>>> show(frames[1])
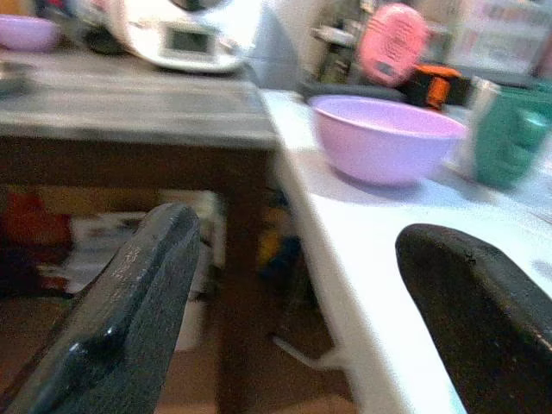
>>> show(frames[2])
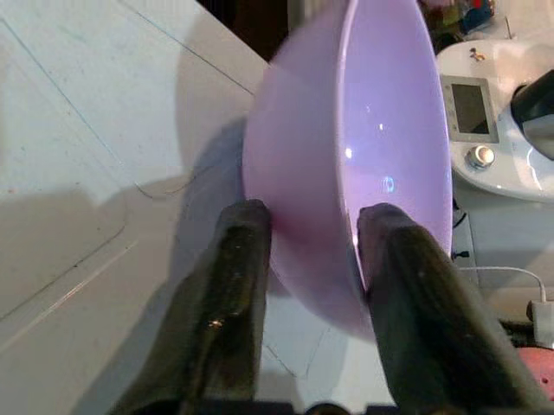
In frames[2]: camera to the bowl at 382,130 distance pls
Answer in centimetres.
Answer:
20 centimetres
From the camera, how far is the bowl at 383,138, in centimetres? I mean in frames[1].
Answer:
27 centimetres
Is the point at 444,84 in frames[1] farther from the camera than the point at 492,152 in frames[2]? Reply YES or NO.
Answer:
YES
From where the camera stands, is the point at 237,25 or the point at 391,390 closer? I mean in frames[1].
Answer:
The point at 391,390
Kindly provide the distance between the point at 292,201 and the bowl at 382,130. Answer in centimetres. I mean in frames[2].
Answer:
13 centimetres
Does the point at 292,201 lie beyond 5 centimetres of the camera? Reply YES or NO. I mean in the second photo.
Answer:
YES
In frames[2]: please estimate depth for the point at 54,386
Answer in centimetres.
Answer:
8 centimetres
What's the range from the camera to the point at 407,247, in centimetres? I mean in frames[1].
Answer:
10 centimetres
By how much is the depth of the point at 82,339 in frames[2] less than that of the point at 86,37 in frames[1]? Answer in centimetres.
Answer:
80 centimetres
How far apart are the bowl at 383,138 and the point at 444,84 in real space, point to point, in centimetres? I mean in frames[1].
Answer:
52 centimetres
